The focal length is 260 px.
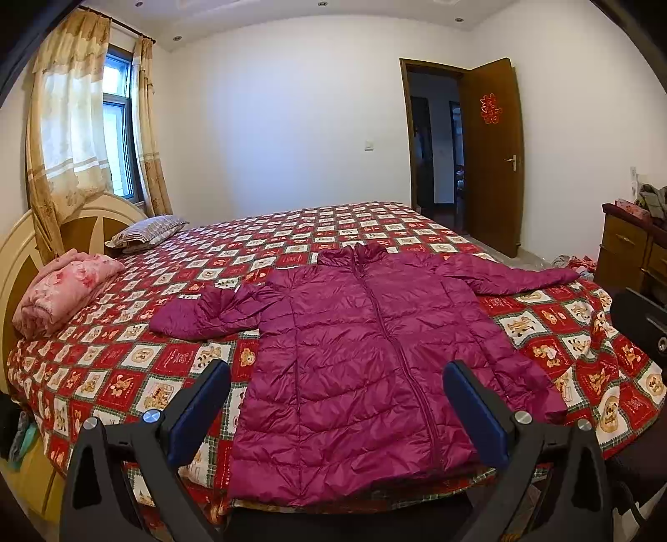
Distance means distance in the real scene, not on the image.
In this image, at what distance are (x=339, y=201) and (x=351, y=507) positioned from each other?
2536 mm

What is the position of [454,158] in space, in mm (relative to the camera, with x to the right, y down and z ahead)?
(2106, -2303, 3825)

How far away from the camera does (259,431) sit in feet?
0.923

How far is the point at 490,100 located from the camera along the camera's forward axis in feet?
5.574

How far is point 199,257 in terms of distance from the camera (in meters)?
0.950

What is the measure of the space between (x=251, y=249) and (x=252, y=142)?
1.751m

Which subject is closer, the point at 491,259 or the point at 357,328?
the point at 357,328

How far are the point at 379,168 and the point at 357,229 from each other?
1.684m

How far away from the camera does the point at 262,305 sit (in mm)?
525

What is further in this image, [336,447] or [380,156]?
[380,156]

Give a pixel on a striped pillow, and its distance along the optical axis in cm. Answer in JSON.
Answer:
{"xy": [146, 232], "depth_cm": 126.8}

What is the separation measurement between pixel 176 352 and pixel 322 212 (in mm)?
1232

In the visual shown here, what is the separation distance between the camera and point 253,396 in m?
0.321

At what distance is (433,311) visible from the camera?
44.5 centimetres

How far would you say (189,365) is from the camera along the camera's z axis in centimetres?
38.4

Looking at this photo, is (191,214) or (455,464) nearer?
(455,464)

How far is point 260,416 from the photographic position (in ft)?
0.971

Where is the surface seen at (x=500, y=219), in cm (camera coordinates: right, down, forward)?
(170.0, -70.1, 221.0)

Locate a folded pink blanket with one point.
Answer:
[63,288]

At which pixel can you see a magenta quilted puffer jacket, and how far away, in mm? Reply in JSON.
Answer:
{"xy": [359, 359], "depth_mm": 352}
